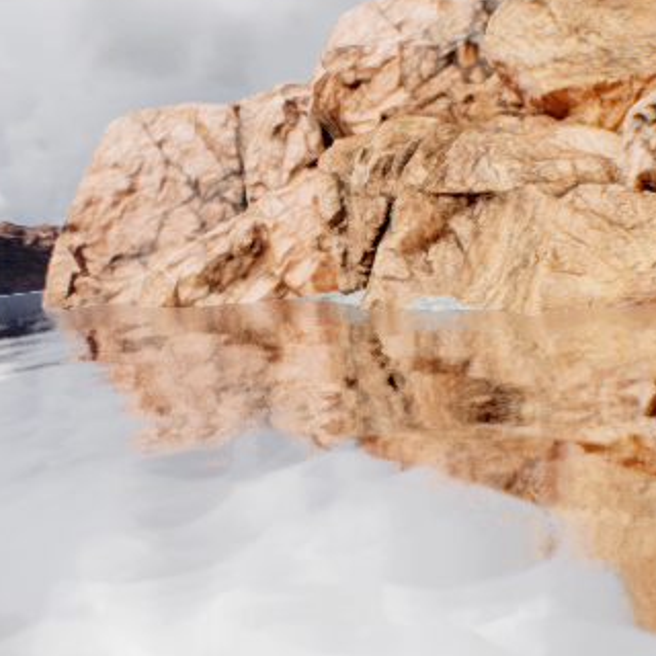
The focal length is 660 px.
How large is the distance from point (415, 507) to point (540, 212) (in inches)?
1353

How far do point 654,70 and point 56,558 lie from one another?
4837cm

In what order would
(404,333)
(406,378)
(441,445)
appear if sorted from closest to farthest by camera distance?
(441,445), (406,378), (404,333)

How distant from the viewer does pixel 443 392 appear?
2428 cm

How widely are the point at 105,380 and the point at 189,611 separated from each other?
2196cm

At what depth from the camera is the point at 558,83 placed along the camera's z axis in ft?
165

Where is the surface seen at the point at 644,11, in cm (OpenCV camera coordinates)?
(2156, -2208, 4669)

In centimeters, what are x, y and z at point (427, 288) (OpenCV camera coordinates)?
(685, -311, 4843)

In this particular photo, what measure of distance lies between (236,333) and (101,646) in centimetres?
3325

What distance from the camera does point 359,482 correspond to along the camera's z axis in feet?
54.3

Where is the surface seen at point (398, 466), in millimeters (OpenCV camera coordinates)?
(1667, 3406, 17447)

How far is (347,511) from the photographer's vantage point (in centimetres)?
1501

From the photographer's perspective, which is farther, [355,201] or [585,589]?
[355,201]

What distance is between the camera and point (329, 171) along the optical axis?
188ft

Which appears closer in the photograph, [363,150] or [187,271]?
[363,150]

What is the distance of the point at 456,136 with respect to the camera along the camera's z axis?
178ft

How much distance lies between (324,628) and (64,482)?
32.6ft

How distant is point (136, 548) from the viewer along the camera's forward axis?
13775 millimetres

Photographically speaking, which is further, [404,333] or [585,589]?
[404,333]

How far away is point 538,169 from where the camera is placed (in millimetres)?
48671

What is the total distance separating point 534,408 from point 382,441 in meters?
5.24

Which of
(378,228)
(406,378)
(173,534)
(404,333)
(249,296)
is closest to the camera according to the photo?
(173,534)

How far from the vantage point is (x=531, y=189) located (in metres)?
46.7
